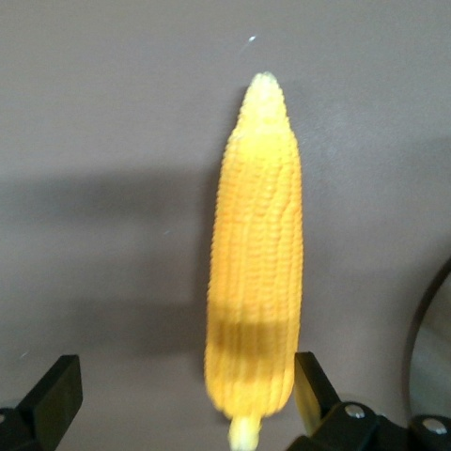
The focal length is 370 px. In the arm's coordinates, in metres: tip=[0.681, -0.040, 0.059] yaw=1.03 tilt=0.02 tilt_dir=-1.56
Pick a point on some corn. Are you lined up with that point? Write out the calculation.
Corn: at (254, 263)
Spot straight below the gripper: (196, 311)
Gap right in the image ≈ 0.031 m
Gap up in the image ≈ 0.040 m
Image right, in the arm's axes = (cos(yaw), sin(yaw)) = (cos(1.03), sin(1.03)) = (0.515, 0.857)
Image up, in the arm's axes = (-sin(yaw), cos(yaw)) = (-0.857, 0.515)
Move = gap right · image right + gap up · image up = 0.031 · (0.515, 0.857) + 0.040 · (-0.857, 0.515) = (-0.018, 0.047) m
New position = tip + move = (0.681, -0.040) + (-0.018, 0.047) = (0.663, 0.007) m
Length of the move = √((-0.018)² + 0.047²) = 0.050 m
Lined up (within 0.02 m)? 0.050 ≥ 0.02, so no
